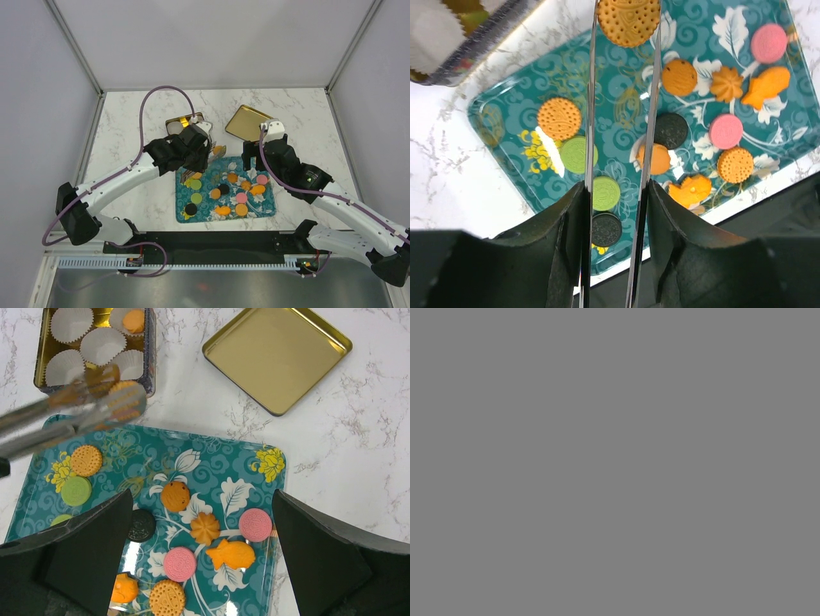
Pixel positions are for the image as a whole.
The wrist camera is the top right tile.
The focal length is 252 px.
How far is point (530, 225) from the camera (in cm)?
8.3
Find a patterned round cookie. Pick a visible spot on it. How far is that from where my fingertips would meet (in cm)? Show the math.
Where the fingertips would meet: at (615, 186), depth ≈ 14.9 cm
Patterned round cookie: at (628, 19), depth ≈ 18.3 cm
Forward = object depth − fingertip depth = 18.3 − 14.9 = 3.4 cm
Right of the fingertips ≈ 0.9 cm
Down from the fingertips ≈ -11.8 cm
Straight-line distance = √(forward² + right² + down²) = √(3.4² + 0.9² + (-11.8)²) = 12.3 cm
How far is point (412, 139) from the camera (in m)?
0.282
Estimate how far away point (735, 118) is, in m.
0.312
